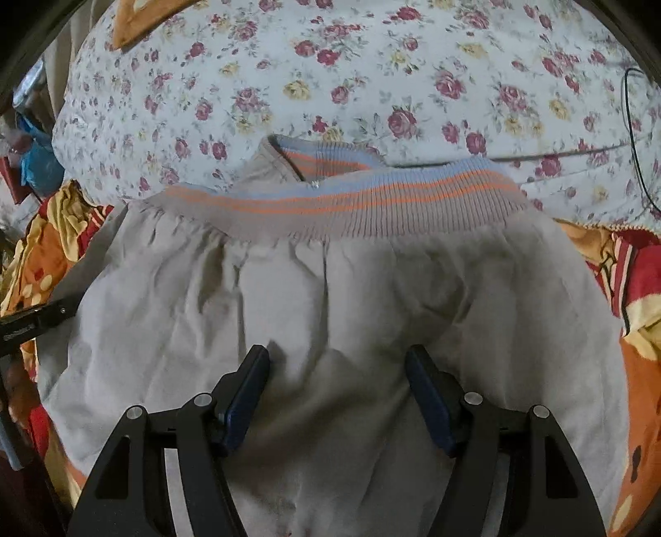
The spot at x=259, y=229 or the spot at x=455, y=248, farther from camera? the spot at x=259, y=229
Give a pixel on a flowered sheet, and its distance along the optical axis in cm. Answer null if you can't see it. x=372, y=74, 16.6 centimetres
